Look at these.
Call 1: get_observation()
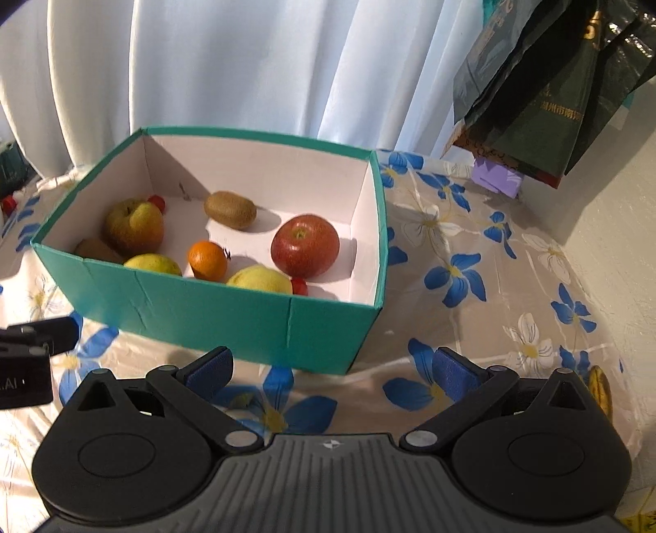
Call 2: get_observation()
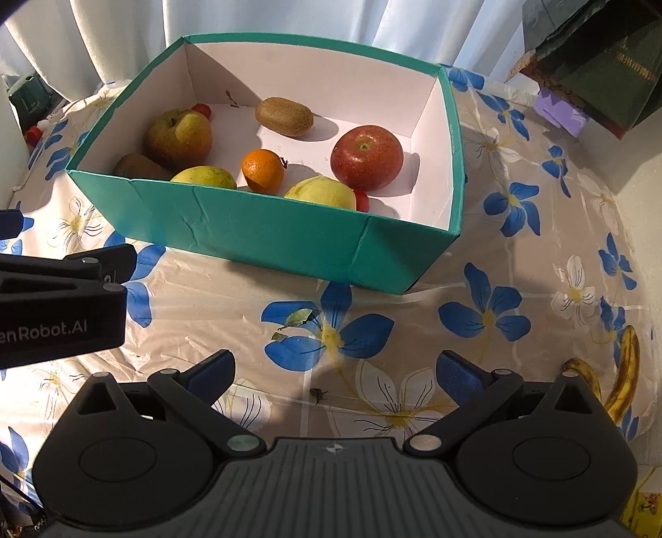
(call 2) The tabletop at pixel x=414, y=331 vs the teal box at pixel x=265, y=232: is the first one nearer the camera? No.
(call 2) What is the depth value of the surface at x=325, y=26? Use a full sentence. The distance between the lens and the surface at x=325, y=26 is 37.0 cm.
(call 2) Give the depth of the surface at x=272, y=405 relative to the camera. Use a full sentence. In camera coordinates, the surface at x=272, y=405 has a depth of 21.9 cm.
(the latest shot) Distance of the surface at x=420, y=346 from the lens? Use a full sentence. The scene depth at the surface at x=420, y=346 is 24.7 cm.
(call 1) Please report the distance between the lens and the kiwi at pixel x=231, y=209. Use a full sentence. Looking through the camera, the kiwi at pixel x=231, y=209 is about 31.7 cm away.
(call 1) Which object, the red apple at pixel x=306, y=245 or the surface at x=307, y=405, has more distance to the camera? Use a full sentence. Comparing the surface at x=307, y=405 and the red apple at pixel x=306, y=245, the more distant object is the red apple at pixel x=306, y=245.
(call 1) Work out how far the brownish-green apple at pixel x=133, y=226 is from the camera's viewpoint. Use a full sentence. The range from the camera to the brownish-green apple at pixel x=133, y=226 is 25.1 cm.
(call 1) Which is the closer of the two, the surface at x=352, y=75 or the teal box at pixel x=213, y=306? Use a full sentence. Of the surface at x=352, y=75 and the teal box at pixel x=213, y=306, the shallower in depth is the teal box at pixel x=213, y=306.
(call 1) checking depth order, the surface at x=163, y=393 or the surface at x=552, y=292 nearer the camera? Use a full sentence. Checking the surface at x=163, y=393 against the surface at x=552, y=292, the one with less depth is the surface at x=163, y=393.
